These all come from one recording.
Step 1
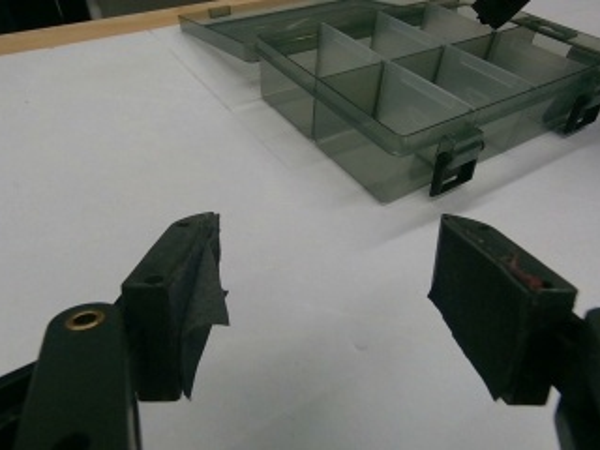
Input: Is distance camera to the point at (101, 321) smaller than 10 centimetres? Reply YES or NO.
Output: YES
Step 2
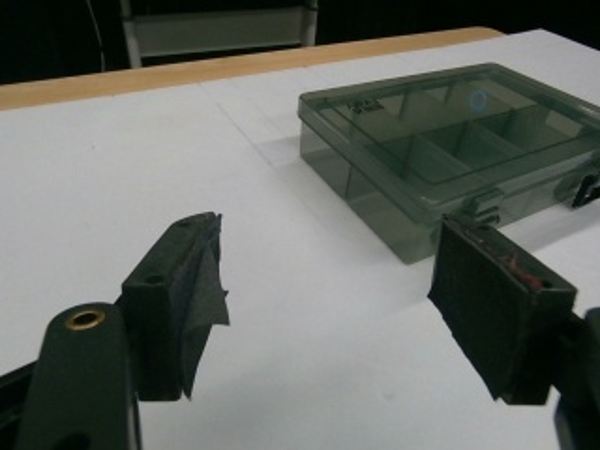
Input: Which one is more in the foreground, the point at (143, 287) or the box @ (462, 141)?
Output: The point at (143, 287)
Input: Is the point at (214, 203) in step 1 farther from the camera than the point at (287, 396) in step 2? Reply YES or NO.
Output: YES
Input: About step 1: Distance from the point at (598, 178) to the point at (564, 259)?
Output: 10.4 centimetres
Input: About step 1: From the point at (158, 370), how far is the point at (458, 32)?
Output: 42.0 centimetres
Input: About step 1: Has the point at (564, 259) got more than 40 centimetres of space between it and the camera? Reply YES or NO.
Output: NO
